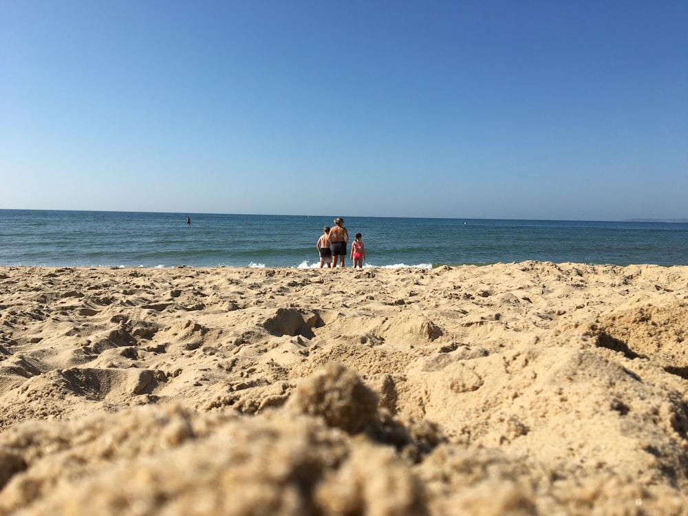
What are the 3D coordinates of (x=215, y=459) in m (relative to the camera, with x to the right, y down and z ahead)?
(-0.23, 0.36, 0.74)

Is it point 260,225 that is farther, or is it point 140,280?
point 260,225

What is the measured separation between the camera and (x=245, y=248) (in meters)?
19.8

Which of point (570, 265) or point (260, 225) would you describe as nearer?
point (570, 265)

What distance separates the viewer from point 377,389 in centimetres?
237

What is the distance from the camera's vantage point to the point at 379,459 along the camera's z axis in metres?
0.79

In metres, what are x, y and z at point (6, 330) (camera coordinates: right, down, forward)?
(-3.54, 0.76, 4.33)

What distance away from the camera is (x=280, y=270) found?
9.52m

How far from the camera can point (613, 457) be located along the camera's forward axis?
1.46 meters

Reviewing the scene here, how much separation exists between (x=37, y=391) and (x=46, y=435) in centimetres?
206

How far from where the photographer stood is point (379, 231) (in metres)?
40.2

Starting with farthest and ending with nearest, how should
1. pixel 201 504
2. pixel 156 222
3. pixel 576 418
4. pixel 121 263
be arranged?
pixel 156 222 → pixel 121 263 → pixel 576 418 → pixel 201 504

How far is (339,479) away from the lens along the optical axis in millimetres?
745

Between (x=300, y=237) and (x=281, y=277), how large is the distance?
70.7ft

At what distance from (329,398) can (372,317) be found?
11.8 ft

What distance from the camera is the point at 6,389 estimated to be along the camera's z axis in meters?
2.95

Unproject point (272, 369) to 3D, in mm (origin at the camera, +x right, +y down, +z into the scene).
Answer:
(-551, 859, 3189)

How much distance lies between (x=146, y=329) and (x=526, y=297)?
4947 millimetres

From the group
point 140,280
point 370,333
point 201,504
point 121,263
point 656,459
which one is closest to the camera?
point 201,504

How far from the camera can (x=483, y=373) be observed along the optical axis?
2.36m

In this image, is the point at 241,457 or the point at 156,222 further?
the point at 156,222

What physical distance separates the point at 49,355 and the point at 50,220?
164 ft

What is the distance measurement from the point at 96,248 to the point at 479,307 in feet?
58.8
